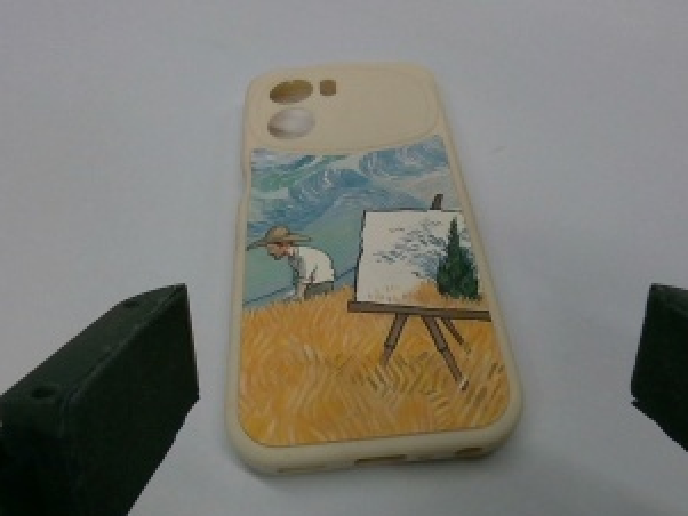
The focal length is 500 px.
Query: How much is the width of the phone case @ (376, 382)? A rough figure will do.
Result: 8cm
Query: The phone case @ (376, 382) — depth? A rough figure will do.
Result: 13cm
